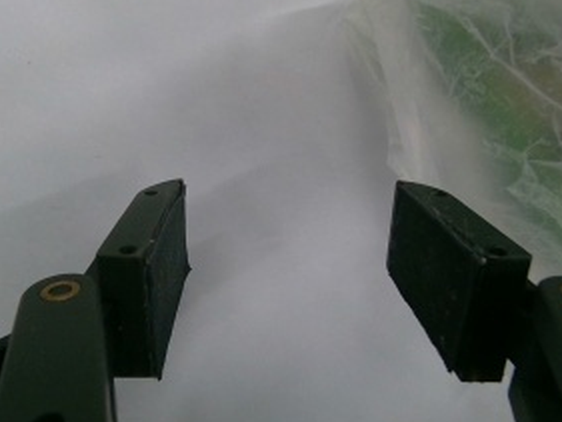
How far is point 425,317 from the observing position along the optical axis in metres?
0.093

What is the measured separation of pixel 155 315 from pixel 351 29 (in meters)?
0.179

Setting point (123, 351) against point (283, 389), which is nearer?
point (123, 351)

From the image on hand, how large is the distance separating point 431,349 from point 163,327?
0.354ft

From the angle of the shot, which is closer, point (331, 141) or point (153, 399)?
point (153, 399)

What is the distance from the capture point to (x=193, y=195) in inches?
5.57

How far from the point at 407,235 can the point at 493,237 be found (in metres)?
0.021

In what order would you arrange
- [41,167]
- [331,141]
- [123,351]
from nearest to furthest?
[123,351] → [41,167] → [331,141]

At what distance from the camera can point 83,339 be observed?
0.188 feet

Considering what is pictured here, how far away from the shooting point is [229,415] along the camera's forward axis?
121 millimetres

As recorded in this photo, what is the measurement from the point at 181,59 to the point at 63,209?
0.075m

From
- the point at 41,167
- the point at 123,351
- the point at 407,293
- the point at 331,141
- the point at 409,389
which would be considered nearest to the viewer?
the point at 123,351

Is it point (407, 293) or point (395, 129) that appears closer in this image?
point (407, 293)

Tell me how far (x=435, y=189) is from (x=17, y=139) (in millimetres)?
116

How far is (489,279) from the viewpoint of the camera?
0.075 m

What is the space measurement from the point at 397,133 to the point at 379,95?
19 mm

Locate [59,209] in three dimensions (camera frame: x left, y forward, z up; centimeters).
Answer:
(6.3, 11.8, 0.1)

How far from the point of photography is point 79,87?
5.40 inches

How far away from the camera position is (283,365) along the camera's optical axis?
0.133 meters

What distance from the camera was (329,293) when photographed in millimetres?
149

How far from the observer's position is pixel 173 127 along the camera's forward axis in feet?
0.481

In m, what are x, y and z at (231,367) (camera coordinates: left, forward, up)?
(0.015, 0.126, -0.046)

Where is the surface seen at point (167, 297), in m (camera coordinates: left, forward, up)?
(0.022, 0.084, -0.017)
